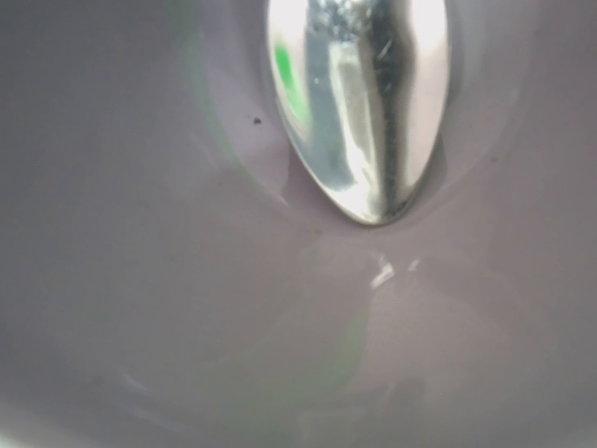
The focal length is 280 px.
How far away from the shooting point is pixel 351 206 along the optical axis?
0.088m

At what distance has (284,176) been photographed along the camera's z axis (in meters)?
0.095

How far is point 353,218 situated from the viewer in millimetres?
89

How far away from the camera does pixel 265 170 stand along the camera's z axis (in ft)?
0.315

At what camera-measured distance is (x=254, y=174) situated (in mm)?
96

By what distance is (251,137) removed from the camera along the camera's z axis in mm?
96

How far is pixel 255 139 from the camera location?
96 mm

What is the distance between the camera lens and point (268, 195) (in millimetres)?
96
